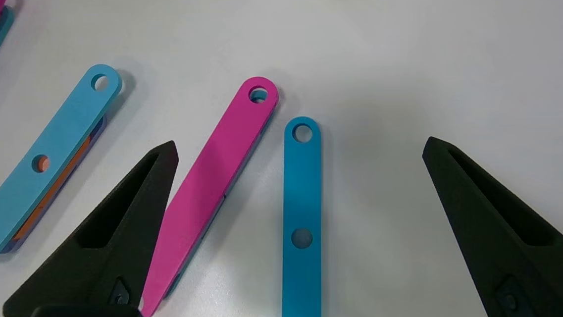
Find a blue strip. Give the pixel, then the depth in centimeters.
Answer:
(301,219), 15.2 centimeters

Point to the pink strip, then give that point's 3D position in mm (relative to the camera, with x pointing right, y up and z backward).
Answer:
[214,179], at (-32, -10, -154)

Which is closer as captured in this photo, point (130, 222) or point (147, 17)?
point (130, 222)

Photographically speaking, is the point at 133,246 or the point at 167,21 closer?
the point at 133,246

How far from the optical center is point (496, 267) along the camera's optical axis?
8.4 centimetres

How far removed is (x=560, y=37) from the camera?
0.567ft

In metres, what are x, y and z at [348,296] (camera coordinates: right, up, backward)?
(0.032, -0.065, -0.151)

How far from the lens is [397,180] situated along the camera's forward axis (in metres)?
0.16

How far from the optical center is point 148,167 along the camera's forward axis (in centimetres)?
10.7

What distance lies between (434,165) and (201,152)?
0.10 m

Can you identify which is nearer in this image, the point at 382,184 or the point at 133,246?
the point at 133,246

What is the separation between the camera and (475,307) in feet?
0.49

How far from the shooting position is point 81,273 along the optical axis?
2.74 inches

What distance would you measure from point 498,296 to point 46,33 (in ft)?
0.80

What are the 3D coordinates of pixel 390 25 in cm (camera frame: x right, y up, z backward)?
(6.0, 7.3, -17.8)

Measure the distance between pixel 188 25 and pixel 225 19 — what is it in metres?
0.02

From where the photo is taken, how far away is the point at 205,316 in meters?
0.15

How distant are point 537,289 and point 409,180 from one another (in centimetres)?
9.2

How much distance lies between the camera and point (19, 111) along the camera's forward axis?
0.581 ft
